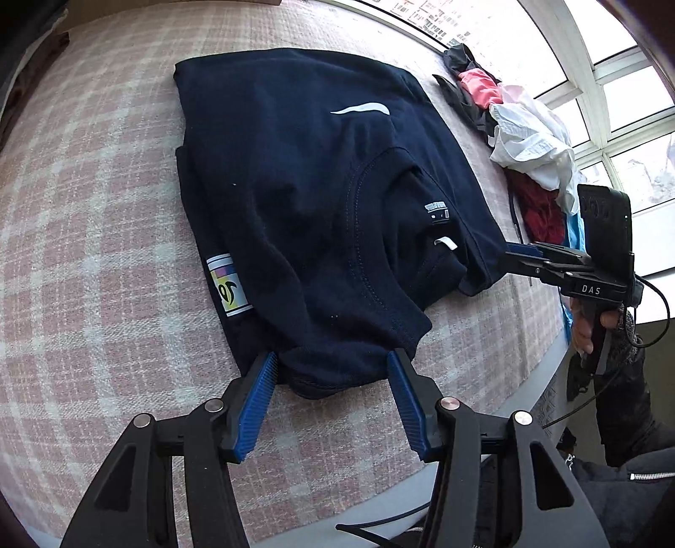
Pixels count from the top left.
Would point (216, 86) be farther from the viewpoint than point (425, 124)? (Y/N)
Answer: N
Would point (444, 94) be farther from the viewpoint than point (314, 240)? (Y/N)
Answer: Y
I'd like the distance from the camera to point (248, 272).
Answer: Approx. 4.6 in
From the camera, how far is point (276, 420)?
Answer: Approx. 5.0 in
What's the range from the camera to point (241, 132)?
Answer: Approx. 4.7 in
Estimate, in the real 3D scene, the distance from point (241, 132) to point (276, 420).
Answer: Approx. 6.3 in
